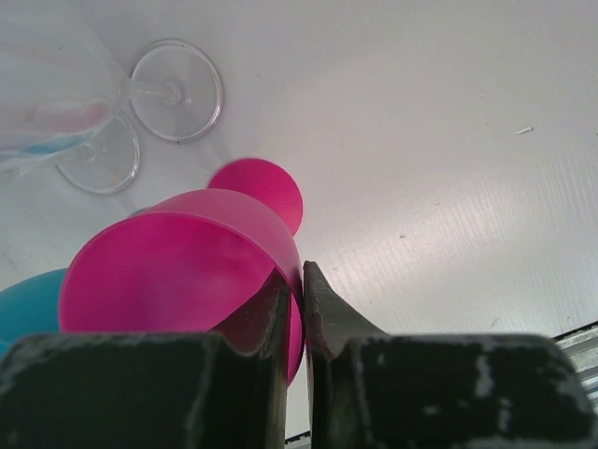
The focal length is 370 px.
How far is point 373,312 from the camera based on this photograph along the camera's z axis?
302 millimetres

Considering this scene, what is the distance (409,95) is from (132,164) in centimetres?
20.8

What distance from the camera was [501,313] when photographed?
0.988ft

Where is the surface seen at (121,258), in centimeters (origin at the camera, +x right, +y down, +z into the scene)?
(-7.2, 1.3, 14.5)

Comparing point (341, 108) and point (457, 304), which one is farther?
point (457, 304)

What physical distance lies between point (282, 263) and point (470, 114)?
204mm

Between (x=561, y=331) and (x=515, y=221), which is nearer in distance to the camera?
(x=515, y=221)

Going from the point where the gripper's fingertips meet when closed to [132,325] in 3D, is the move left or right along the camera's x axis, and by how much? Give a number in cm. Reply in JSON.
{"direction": "left", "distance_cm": 6.9}

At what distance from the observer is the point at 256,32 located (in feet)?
0.800

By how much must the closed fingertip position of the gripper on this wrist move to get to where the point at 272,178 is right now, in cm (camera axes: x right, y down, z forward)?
(-1.9, -5.3, 12.0)

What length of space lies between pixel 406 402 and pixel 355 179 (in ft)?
0.812

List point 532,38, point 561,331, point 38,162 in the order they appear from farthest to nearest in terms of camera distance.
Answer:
point 561,331, point 38,162, point 532,38

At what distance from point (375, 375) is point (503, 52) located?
0.281 m

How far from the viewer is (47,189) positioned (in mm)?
278

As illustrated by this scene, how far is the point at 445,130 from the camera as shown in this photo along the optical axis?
260 mm

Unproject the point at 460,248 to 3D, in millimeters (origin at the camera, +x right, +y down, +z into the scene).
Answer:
(125, 18, 285)

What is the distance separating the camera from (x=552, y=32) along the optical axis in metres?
0.240

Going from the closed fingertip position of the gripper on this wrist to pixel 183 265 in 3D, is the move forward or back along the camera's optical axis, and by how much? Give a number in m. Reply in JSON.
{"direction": "forward", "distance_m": 0.023}

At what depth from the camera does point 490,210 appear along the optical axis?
276 millimetres

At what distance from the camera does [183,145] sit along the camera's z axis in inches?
10.49

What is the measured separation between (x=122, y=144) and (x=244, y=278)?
0.157 meters

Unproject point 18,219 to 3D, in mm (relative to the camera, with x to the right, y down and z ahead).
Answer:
(-225, -5, 285)

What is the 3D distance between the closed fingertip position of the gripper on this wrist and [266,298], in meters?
0.048

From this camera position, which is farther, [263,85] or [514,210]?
[514,210]

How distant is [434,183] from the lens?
27.1cm

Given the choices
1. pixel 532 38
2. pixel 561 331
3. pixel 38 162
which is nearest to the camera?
pixel 532 38

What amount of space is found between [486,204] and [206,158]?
21.3 cm
